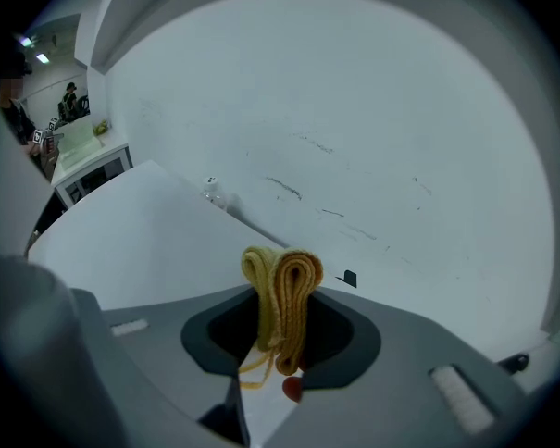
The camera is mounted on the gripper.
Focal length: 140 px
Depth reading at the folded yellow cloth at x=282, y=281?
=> 8.2 cm, roughly.
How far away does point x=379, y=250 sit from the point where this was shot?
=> The depth is 24.7 cm.
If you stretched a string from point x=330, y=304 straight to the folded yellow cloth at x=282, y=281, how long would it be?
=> Best guess: 3.1 cm.
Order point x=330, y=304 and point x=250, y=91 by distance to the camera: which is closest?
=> Point x=330, y=304 is closer.
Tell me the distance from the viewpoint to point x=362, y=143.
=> 16.1 cm from the camera.
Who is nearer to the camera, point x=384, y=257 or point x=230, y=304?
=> Point x=230, y=304 is the nearer one.
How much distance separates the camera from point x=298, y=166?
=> Around 22.8 cm.
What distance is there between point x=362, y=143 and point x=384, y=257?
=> Roughly 23.0 cm in a straight line.
